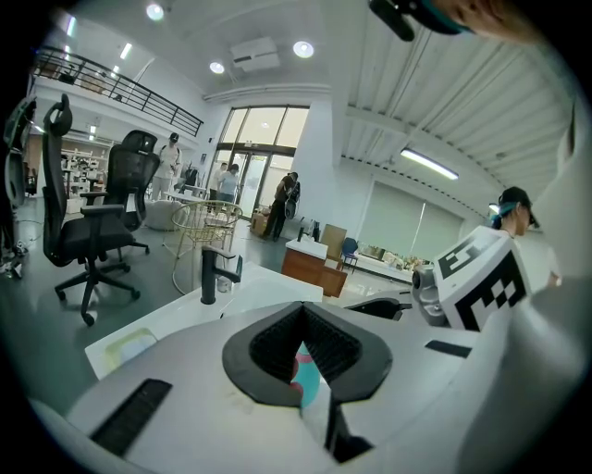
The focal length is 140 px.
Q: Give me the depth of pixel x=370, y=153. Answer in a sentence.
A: I'd say 2.72 m.
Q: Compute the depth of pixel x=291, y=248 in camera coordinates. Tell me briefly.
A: Looks like 1.33 m.
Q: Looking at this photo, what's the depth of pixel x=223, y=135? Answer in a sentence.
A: It's about 4.28 m away.
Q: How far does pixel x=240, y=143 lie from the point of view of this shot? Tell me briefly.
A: Somewhere near 4.16 m.
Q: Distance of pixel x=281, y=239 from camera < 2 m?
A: no
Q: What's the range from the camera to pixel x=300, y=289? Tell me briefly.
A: 0.60 m.
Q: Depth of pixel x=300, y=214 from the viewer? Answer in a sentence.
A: The depth is 3.75 m.
